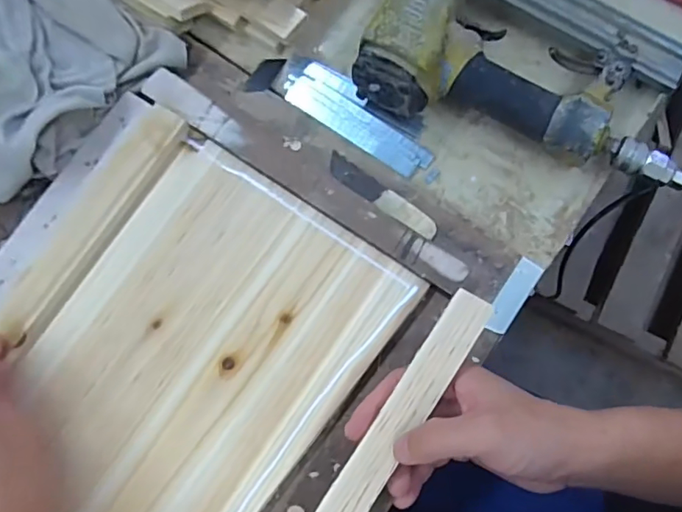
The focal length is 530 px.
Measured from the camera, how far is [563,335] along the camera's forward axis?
1.020 metres

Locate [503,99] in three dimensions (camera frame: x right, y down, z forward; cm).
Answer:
(12.4, -11.8, 40.2)

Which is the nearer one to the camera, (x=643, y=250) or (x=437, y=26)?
(x=437, y=26)

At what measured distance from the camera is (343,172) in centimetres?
43.3

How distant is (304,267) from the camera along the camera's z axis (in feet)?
1.336

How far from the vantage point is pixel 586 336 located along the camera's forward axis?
1.003 metres

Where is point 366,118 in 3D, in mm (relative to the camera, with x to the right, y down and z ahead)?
(24, -109, 450)

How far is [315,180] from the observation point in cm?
41.8

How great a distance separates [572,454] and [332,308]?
19.5 centimetres

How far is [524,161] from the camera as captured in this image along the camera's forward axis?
42.9cm

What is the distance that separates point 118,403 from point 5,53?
252mm

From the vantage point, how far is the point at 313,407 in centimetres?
37.6

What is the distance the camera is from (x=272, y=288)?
406 mm

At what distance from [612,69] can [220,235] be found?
0.329 meters

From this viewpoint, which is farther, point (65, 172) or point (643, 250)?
point (643, 250)

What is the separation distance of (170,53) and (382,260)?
23.2 cm

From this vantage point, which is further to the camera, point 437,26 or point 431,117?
point 431,117

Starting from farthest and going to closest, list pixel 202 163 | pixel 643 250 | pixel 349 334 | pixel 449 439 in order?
pixel 643 250
pixel 202 163
pixel 349 334
pixel 449 439

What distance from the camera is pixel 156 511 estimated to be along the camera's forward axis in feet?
1.212

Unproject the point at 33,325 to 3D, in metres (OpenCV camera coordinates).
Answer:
(-0.208, 0.051, 0.410)

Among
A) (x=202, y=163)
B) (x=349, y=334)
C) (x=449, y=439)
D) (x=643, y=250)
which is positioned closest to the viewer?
(x=449, y=439)

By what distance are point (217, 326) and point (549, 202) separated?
273 mm

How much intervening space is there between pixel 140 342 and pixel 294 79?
24.0cm
